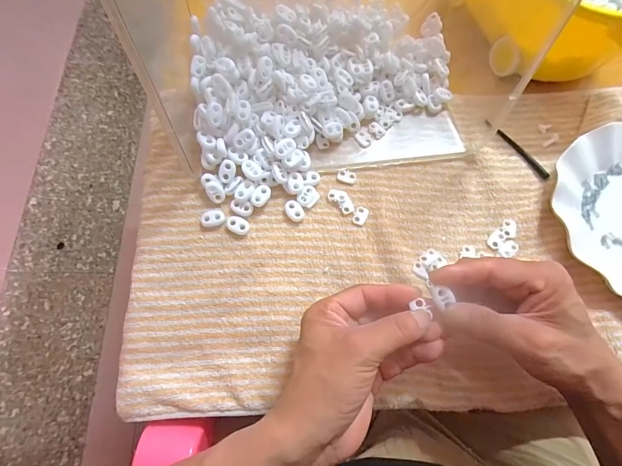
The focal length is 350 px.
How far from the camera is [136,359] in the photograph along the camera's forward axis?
29.3 cm

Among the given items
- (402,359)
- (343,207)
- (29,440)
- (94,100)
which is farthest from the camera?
(94,100)

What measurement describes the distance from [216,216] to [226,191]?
2.6 cm

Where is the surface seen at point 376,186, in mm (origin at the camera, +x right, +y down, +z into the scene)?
(67, -47, 350)

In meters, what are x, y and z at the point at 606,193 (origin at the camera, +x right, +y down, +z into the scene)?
(0.300, -0.040, 0.351)

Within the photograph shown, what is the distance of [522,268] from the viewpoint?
0.24 metres

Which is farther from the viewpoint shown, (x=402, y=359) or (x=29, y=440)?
(x=29, y=440)

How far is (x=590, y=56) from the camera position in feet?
1.11

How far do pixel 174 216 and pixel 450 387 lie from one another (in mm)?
296

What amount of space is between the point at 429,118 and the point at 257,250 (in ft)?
0.76

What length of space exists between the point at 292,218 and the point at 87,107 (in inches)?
37.23

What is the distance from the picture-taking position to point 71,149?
928 mm

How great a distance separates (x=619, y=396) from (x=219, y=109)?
1.257 feet

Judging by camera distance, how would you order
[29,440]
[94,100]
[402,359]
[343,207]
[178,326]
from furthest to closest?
[94,100]
[29,440]
[343,207]
[178,326]
[402,359]

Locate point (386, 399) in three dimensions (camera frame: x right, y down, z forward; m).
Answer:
(0.064, 0.141, 0.292)

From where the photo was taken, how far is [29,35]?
1.23 metres

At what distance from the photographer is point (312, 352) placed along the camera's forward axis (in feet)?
0.76

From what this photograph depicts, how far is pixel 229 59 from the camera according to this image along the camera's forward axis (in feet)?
1.05

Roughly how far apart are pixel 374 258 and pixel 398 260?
0.02 meters

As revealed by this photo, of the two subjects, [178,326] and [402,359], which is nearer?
[402,359]

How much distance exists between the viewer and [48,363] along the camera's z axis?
2.468 ft

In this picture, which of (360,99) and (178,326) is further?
(360,99)

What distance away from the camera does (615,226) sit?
0.34 metres
